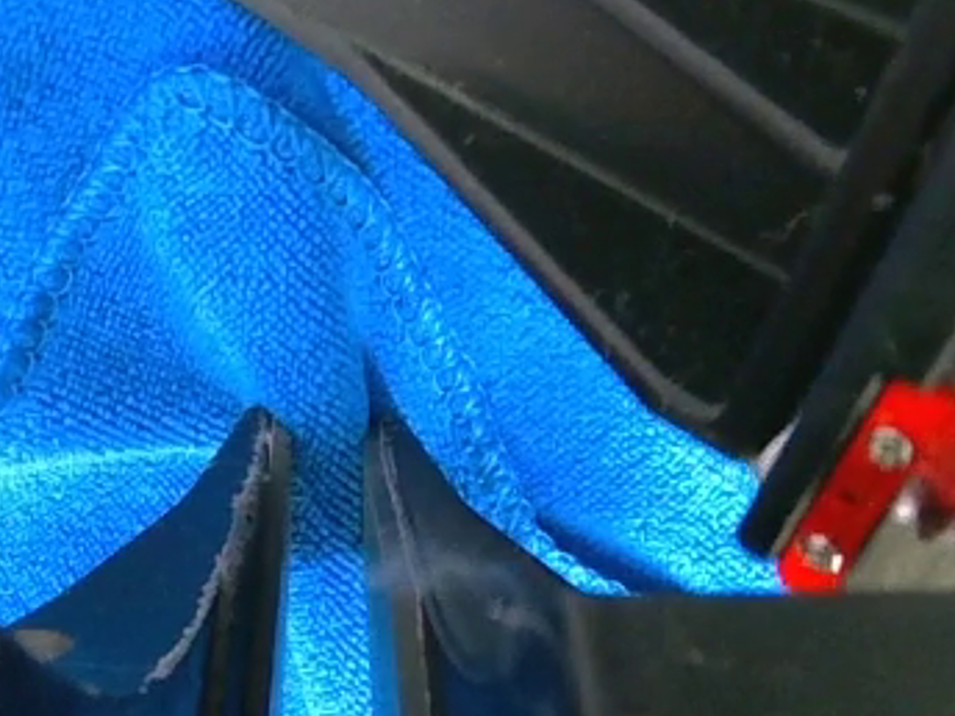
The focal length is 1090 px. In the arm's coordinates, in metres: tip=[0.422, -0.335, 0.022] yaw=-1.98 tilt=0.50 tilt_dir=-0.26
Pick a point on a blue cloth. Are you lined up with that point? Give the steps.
Blue cloth: at (140, 226)
Where the gripper would land: (325, 436)
Offset right in the image ~ -0.023 m
Offset up in the image ~ 0.030 m
Image right, in the arm's axes = (cos(yaw), sin(yaw)) = (cos(-1.98), sin(-1.98)) = (-0.398, -0.917)
Image up, in the arm's axes = (-sin(yaw), cos(yaw)) = (0.917, -0.398)
Move = offset right * image right + offset up * image up = -0.023 * (-0.398, -0.917) + 0.030 * (0.917, -0.398) = (0.037, 0.009) m
New position = tip + move = (0.422, -0.335) + (0.037, 0.009) = (0.459, -0.326) m
Distance to move = sqrt(0.037**2 + 0.009**2) = 0.038 m
Lined up (within 0.02 m)? 0.038 >= 0.02, so no
